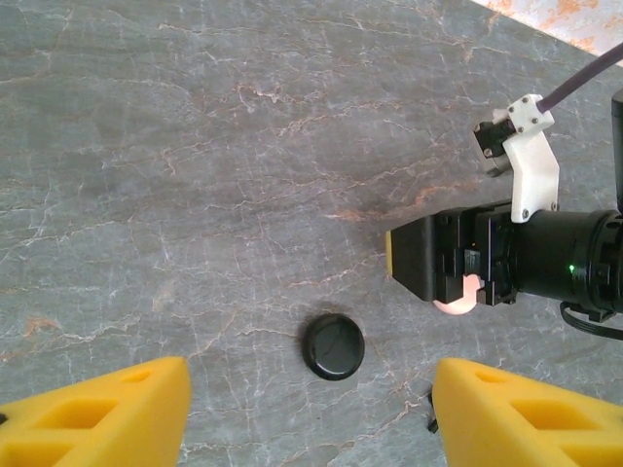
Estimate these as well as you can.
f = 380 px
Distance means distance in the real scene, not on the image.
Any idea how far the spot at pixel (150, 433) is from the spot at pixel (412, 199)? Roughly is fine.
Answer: approx 32 centimeters
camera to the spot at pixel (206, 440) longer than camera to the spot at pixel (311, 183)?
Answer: No
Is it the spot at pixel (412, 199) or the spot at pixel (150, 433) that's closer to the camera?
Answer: The nearer one is the spot at pixel (150, 433).
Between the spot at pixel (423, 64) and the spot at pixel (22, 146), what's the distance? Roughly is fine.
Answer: I get 37 centimeters.
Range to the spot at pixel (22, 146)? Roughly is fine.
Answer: The spot at pixel (22, 146) sits about 26 centimeters away.
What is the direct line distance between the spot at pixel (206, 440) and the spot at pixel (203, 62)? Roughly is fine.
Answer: The distance is about 29 centimeters.
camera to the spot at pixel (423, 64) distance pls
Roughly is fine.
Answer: That's 41 centimeters.
